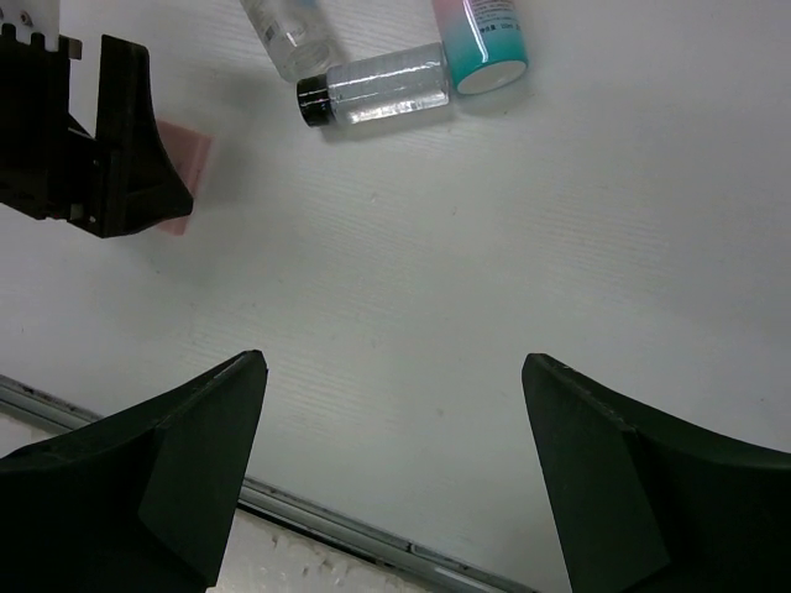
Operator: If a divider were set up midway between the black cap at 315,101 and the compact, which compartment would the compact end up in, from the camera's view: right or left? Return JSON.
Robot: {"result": "left"}
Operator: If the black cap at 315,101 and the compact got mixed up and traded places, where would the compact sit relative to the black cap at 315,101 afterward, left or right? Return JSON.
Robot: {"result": "right"}
